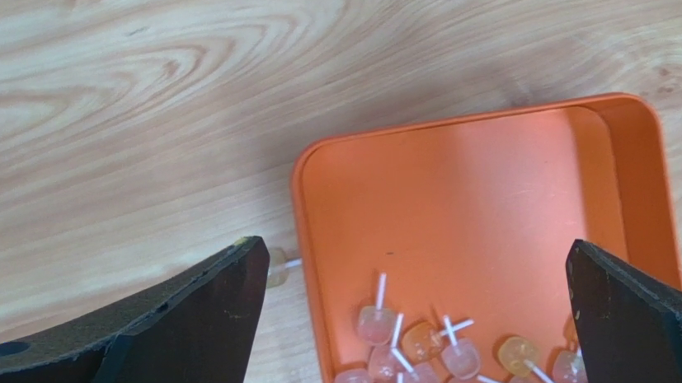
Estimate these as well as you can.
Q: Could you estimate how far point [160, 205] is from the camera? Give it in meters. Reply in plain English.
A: Seen from the camera, point [160, 205] lies at a depth of 0.315m.
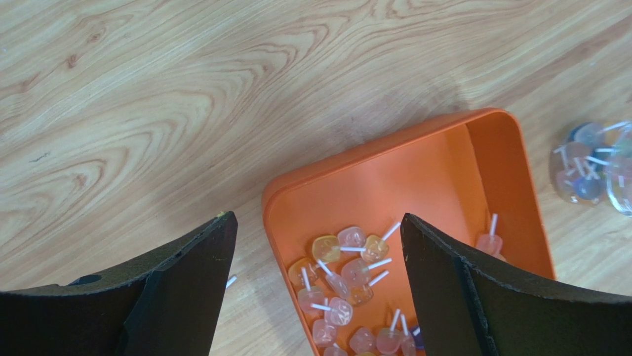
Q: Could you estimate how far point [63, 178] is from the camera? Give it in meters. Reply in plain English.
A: Seen from the camera, point [63, 178] lies at a depth of 0.214m.
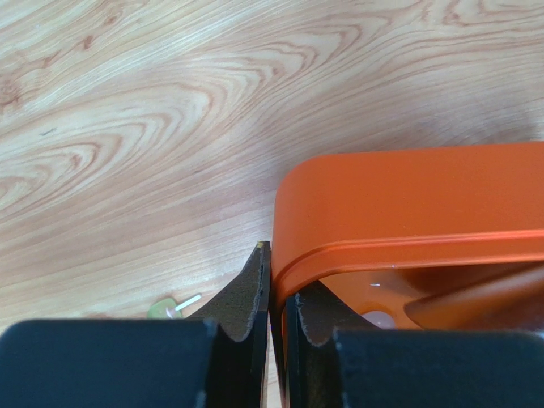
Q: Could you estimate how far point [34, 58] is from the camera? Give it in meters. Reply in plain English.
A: Seen from the camera, point [34, 58] lies at a depth of 0.249m.
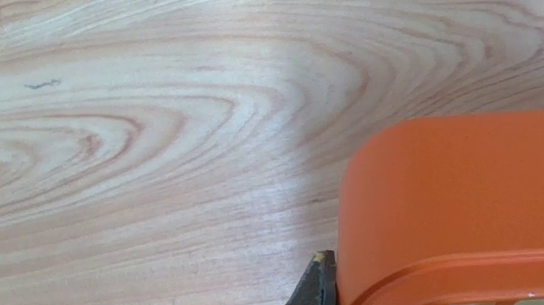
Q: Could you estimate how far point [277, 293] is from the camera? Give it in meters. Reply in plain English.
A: Seen from the camera, point [277, 293] lies at a depth of 0.223m.
